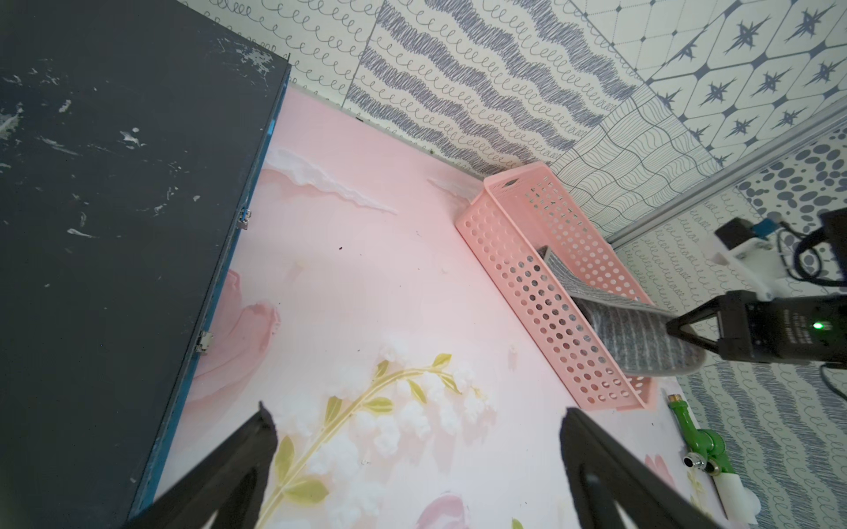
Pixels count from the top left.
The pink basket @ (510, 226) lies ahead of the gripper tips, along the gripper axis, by 31.2 cm.
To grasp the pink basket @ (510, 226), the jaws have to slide right.
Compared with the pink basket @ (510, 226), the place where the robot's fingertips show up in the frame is lower.
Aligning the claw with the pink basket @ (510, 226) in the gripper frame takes 12.3 cm to the right and 5.7 cm down.
